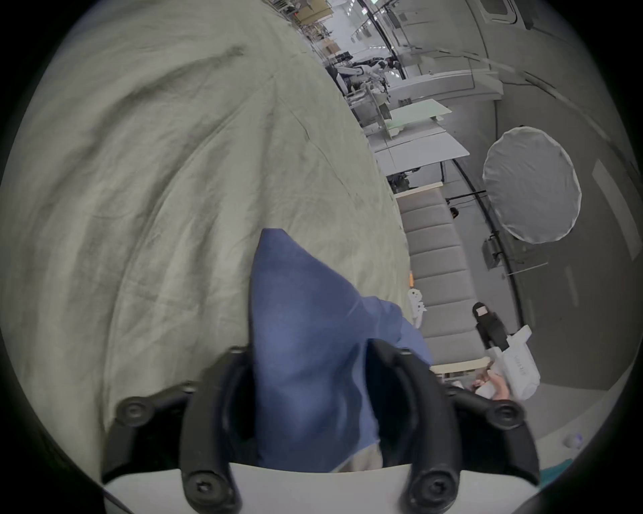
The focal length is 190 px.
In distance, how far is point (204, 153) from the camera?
0.266 feet

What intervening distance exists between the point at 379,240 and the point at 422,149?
3.125m

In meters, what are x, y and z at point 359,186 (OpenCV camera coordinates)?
(0.076, -0.145, 0.365)

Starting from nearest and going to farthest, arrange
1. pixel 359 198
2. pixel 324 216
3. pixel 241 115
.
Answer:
1. pixel 241 115
2. pixel 324 216
3. pixel 359 198

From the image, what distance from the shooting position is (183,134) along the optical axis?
2.67 inches

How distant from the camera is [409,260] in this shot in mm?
1040

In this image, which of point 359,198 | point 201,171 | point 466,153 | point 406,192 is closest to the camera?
point 201,171

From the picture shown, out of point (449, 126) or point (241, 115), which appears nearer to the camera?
point (241, 115)

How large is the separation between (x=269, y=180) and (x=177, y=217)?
0.243 ft

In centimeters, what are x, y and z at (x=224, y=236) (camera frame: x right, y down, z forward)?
(-5.0, -1.1, 9.0)

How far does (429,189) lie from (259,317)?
1411mm

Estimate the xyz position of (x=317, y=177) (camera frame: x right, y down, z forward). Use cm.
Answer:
(-0.5, -8.9, 19.8)

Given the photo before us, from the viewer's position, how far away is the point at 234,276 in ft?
0.300

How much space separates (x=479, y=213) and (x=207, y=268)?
934.9 centimetres

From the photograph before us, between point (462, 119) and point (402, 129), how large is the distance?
422.8cm

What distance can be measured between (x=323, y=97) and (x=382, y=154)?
10.702 ft

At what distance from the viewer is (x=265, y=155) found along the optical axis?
0.409ft

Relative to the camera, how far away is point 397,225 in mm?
863

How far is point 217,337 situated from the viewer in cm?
7.6

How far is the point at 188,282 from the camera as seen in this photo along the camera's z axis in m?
0.069

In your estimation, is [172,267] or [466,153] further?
[466,153]

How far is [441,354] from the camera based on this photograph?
0.747 metres

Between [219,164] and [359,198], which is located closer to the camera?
[219,164]
